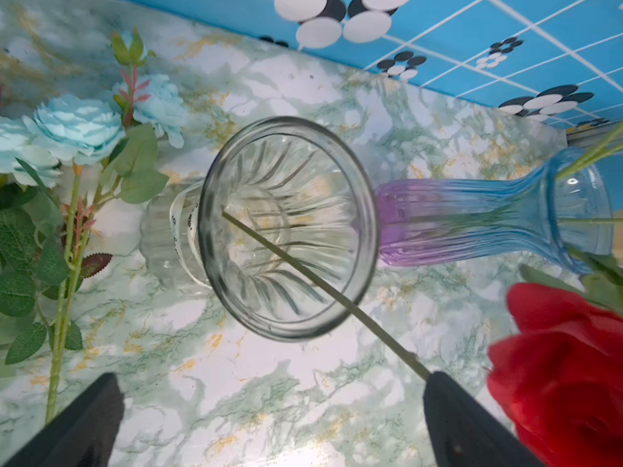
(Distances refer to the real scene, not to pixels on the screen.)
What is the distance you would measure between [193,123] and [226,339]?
22.0 cm

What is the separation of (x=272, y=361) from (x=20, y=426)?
0.229 meters

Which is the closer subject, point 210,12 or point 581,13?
point 210,12

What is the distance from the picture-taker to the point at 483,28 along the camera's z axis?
433 mm

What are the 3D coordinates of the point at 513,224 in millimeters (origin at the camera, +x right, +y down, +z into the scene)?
(177, -9, 334)

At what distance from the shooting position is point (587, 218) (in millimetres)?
343

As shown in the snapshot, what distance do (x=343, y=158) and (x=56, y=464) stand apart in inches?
6.05

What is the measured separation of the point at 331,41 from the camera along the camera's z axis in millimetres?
429

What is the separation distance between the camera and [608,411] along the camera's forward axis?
0.145m

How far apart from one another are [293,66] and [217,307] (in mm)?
295

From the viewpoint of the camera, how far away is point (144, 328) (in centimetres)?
31.3

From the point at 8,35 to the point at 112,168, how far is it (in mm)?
162

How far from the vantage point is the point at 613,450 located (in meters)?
0.148

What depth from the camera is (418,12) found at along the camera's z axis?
0.393m

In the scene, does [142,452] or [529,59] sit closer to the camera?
[142,452]

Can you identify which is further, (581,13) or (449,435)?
(581,13)

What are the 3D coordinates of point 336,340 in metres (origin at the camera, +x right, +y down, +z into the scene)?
(0.027, 0.122, 0.442)

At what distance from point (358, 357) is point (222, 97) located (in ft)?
1.129

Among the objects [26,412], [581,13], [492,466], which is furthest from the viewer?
[581,13]

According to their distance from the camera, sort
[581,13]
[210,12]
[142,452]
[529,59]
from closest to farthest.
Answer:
1. [142,452]
2. [210,12]
3. [581,13]
4. [529,59]

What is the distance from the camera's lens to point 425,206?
1.316 ft

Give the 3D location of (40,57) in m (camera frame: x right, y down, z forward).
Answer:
(-0.248, -0.150, 0.266)

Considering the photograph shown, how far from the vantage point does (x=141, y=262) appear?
313mm
